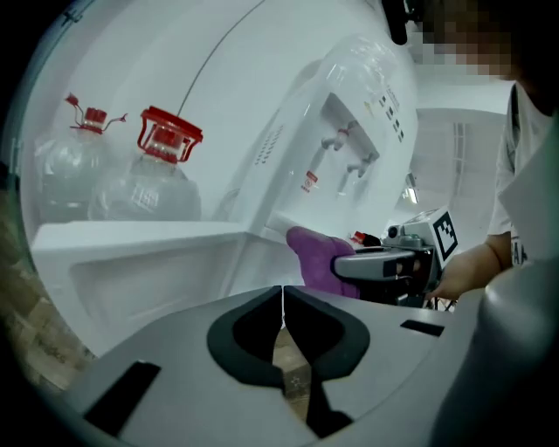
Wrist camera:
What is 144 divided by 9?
144 divided by 9 is 16.
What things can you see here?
There are two clear plastic jugs with red caps, a white water dispenser, a purple item, a hand-held gripper with a black-and-white marker, and part of a person.
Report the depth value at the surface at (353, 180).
13.4 inches
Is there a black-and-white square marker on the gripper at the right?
Yes, there is
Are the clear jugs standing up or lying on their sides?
Standing upright
